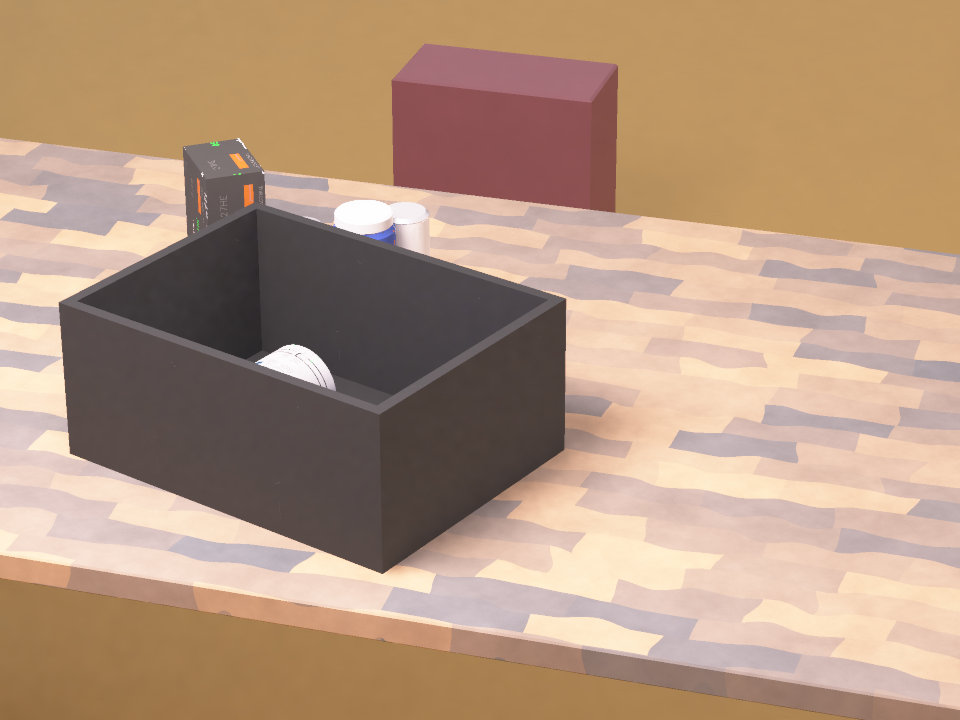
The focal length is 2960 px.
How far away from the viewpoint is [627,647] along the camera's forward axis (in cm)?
266.7

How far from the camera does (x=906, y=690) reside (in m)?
2.60

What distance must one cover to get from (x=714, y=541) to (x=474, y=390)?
27.1cm

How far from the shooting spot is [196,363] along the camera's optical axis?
9.275 ft

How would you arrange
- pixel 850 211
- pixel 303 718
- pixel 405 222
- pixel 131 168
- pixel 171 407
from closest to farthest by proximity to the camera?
1. pixel 171 407
2. pixel 405 222
3. pixel 131 168
4. pixel 303 718
5. pixel 850 211

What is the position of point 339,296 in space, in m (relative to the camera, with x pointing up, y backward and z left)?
(0.066, -3.090, 0.147)

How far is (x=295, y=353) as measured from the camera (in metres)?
2.99

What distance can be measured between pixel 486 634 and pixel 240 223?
0.62 metres

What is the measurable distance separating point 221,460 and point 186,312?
259mm

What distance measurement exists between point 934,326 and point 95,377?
93.6 centimetres

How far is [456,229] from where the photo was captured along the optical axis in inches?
136.85

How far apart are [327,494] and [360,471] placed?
5.6 cm

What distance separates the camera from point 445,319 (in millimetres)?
3011

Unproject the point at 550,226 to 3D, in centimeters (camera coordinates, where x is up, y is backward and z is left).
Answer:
(15.7, -348.3, -8.3)

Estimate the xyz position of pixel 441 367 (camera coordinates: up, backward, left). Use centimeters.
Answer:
(-0.7, -278.8, 3.6)

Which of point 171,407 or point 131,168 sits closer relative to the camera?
point 171,407

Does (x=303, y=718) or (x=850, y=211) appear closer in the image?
(x=303, y=718)

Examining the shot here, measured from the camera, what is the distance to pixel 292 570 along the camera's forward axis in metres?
2.79

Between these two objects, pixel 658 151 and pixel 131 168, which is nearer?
pixel 131 168

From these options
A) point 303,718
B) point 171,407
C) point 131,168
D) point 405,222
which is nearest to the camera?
point 171,407

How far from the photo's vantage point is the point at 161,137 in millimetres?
5938

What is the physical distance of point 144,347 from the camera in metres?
2.86

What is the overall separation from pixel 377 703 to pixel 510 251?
0.94m
